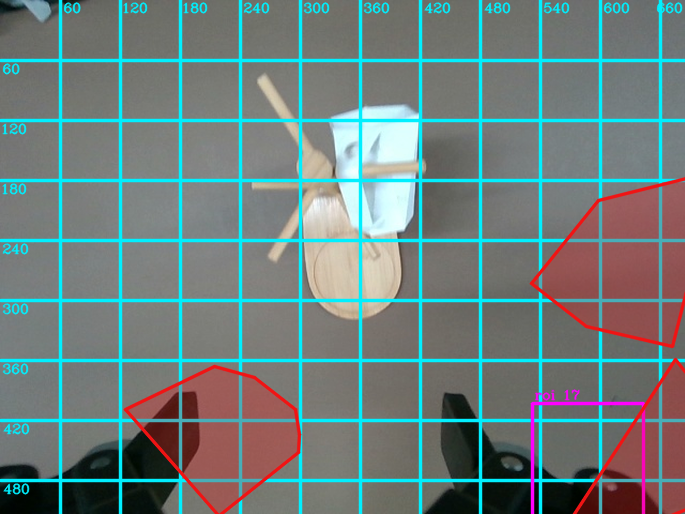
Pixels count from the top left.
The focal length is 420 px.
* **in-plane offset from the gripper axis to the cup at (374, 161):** right: 33 millimeters and up: 128 millimeters
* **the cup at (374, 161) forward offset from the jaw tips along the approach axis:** 187 millimeters
